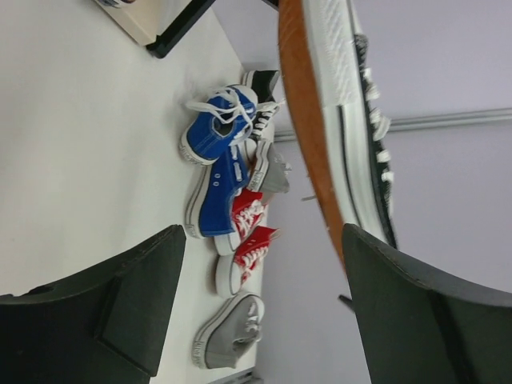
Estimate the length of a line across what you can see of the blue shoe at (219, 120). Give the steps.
Physical size ≈ 13.8 cm
Opposite edges: (210, 164), (226, 87)
Size in the image = √((226 − 210)² + (164 − 87)²) = 79 px
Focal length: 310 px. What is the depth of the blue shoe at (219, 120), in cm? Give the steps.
Depth = focal length × physical size / size in the image = 310 × 13.8 / 79 = 54.2 cm
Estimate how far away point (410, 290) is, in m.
0.079
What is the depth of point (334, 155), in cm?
19.3
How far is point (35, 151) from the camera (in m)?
0.289
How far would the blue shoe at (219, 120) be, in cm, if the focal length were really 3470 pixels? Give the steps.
Depth = focal length × physical size / size in the image = 3470 × 13.8 / 79 = 606.2 cm
